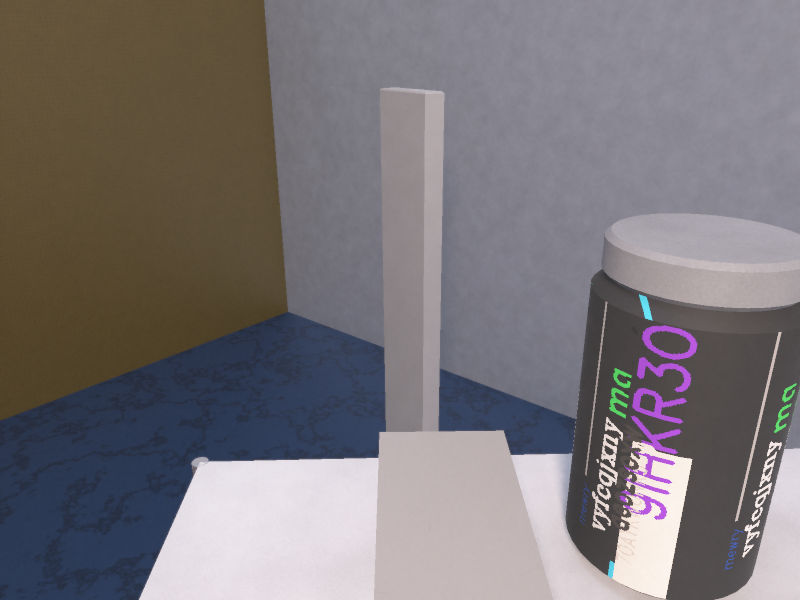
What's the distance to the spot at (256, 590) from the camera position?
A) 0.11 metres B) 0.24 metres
B)
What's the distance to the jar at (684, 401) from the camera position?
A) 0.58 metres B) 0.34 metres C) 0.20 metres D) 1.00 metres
C)
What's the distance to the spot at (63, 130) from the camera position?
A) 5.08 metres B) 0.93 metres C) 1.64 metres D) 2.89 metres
D)
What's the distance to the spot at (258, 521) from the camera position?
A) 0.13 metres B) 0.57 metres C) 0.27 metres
C)
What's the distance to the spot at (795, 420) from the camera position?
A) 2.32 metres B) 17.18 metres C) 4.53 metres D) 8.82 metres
A)
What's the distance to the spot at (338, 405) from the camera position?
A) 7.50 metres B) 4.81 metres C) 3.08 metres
C)
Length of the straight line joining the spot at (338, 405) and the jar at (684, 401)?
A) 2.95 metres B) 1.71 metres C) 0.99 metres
A)
